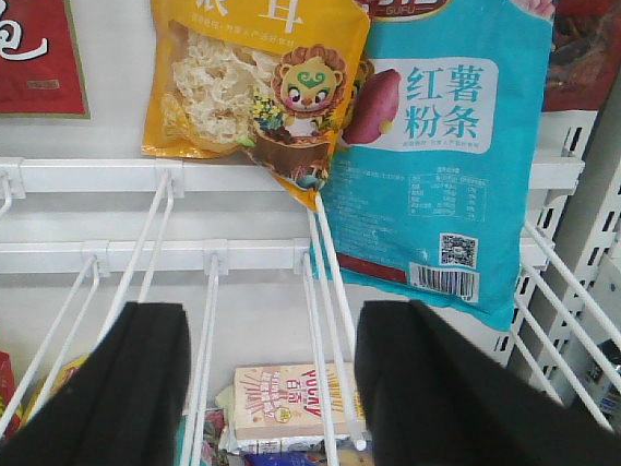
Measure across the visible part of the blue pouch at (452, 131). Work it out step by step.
True span ≈ 13.1 cm
Edges: (351, 117), (535, 143)
Span in pixels = √((535 − 351)² + (143 − 117)²) = 186 px
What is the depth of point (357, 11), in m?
0.37
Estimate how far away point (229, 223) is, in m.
0.57
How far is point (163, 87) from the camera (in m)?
0.46
